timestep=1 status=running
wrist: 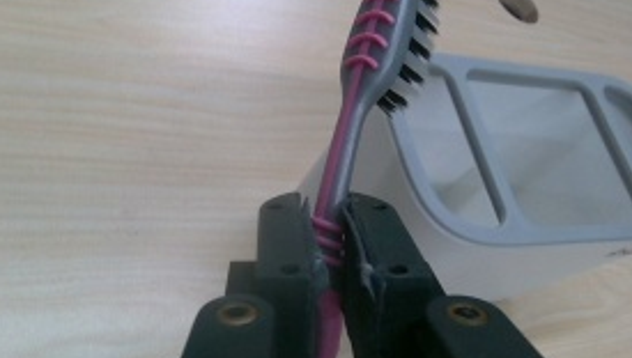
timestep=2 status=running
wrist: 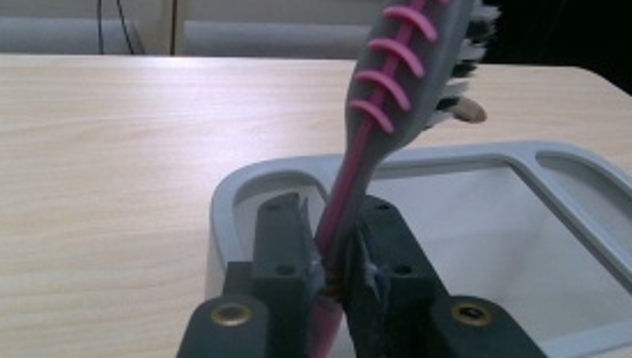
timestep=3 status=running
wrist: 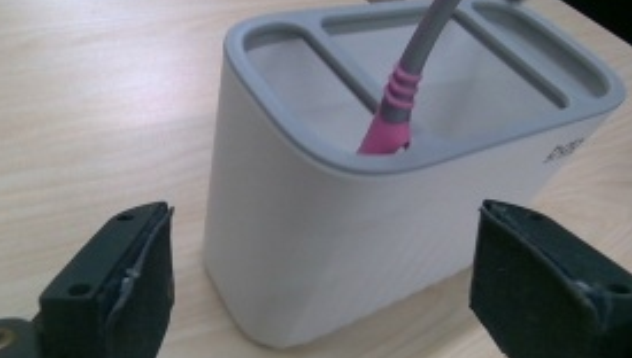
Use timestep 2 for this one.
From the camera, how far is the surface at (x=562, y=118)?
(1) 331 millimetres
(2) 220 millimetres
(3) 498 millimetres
(3) 498 millimetres
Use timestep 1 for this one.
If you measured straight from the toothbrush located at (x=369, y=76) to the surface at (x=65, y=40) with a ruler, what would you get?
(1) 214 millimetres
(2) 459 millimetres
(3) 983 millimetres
(1) 214 millimetres
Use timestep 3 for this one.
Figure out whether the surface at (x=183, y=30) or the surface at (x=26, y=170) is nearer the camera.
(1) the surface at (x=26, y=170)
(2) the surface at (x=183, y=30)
(1) the surface at (x=26, y=170)
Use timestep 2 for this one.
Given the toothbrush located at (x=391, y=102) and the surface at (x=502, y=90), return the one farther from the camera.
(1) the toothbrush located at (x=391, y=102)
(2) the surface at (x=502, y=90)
(2) the surface at (x=502, y=90)
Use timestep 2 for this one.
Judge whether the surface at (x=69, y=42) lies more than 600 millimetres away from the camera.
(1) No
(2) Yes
(2) Yes
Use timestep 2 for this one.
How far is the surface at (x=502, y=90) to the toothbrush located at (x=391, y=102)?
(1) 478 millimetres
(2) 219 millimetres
(1) 478 millimetres
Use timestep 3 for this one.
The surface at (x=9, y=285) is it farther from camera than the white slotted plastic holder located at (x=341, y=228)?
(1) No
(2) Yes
(2) Yes
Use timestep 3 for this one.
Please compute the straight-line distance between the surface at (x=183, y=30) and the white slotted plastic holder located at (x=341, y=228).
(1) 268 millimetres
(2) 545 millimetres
(1) 268 millimetres
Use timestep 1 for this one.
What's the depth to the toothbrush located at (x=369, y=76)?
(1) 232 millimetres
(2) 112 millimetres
(2) 112 millimetres
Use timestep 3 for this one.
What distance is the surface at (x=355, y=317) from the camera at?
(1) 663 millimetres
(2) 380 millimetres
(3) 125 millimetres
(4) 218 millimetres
(4) 218 millimetres
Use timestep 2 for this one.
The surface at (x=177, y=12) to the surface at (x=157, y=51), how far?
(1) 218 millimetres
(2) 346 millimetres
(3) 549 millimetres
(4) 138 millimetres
(4) 138 millimetres
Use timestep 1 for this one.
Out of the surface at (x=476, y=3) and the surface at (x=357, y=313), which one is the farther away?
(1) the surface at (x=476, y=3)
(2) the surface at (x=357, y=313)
(1) the surface at (x=476, y=3)
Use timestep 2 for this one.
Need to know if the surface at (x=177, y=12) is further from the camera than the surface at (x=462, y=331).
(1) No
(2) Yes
(2) Yes
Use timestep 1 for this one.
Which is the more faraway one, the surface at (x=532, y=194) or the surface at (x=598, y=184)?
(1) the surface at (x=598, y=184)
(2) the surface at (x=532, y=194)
(2) the surface at (x=532, y=194)
